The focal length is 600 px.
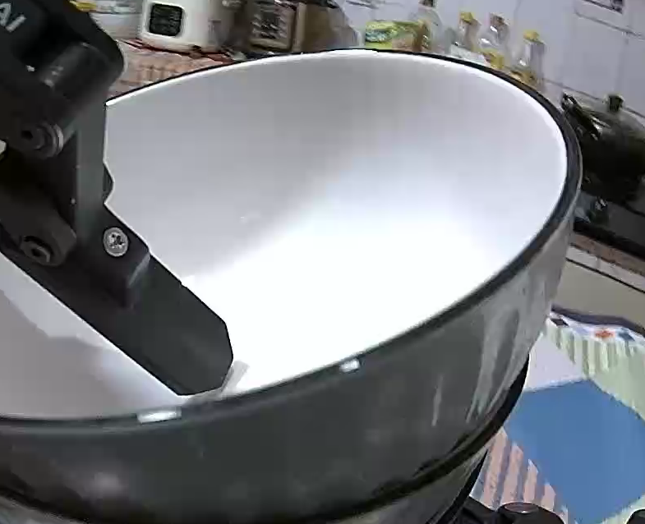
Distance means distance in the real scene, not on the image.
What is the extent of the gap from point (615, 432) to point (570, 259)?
886 millimetres

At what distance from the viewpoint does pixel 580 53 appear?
1.436 m

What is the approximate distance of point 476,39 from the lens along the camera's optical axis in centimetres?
151.7

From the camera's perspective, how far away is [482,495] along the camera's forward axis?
31.7 centimetres

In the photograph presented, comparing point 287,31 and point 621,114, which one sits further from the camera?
point 287,31

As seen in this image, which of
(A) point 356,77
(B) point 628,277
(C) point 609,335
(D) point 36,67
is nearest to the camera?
(D) point 36,67

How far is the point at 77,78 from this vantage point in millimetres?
85

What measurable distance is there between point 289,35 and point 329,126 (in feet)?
4.700

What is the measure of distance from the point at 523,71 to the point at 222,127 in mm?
1522

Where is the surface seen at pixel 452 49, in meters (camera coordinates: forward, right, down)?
(1.496, 0.349, -0.546)

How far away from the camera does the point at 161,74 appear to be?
1.398 m

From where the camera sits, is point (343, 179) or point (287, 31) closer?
point (343, 179)

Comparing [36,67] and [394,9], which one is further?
[394,9]

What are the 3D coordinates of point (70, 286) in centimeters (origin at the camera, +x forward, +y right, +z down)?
(11.7, -5.1, 0.4)

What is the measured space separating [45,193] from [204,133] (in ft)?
0.212

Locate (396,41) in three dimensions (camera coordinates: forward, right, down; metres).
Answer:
(1.553, 0.213, -0.584)

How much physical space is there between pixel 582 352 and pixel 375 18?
4.369 feet

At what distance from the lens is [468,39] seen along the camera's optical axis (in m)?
1.520

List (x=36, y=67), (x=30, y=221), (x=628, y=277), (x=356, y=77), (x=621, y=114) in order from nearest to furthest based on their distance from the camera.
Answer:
(x=36, y=67) → (x=30, y=221) → (x=356, y=77) → (x=628, y=277) → (x=621, y=114)

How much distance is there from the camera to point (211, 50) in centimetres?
158.4

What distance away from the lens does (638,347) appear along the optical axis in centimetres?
50.0

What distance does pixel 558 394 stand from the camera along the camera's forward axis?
0.424 m

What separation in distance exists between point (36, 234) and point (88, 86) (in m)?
0.035
